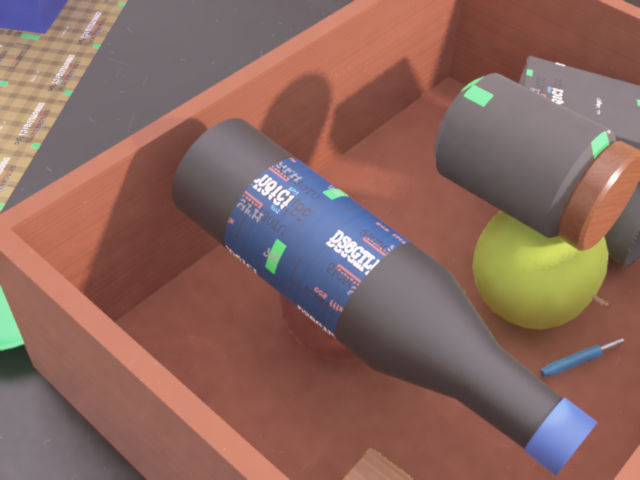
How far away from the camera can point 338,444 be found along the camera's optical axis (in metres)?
0.463

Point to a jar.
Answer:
(536, 160)

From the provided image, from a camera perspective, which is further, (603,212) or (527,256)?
(527,256)

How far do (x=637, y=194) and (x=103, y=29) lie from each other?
2.038 metres

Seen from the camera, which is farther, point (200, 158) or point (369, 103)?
point (369, 103)

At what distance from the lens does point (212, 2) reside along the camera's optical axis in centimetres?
74.7

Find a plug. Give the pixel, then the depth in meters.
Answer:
(579,358), 0.497 meters

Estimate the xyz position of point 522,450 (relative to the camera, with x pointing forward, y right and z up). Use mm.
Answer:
(464, 111, -116)

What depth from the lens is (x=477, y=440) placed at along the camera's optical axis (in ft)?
1.533

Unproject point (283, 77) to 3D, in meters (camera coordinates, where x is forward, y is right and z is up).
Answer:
(0.509, -0.022, 0.098)

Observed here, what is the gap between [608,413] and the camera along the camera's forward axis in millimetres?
481

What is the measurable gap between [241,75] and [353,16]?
0.091m

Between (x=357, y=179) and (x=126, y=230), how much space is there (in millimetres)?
189

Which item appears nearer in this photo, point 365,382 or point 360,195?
point 365,382

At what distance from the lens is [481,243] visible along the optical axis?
1.615 feet

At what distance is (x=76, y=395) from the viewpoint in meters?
0.456

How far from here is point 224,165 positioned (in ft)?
1.376

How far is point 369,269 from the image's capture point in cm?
38.6

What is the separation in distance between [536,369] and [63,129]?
1.249ft
